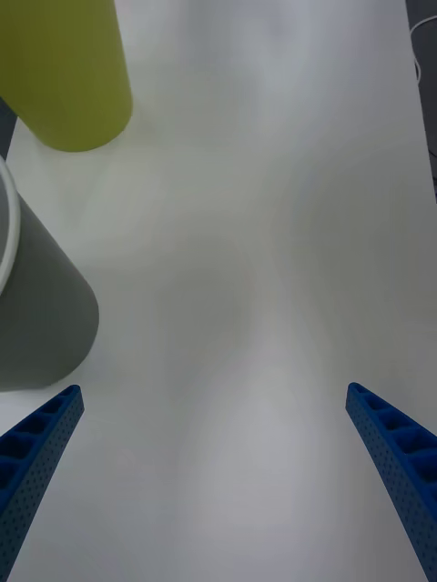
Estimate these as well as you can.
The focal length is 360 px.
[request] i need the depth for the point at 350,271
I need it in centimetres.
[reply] roughly 45.4 centimetres
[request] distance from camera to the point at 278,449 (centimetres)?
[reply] roughly 39.1 centimetres
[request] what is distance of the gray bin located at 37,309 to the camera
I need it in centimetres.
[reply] roughly 27.1 centimetres
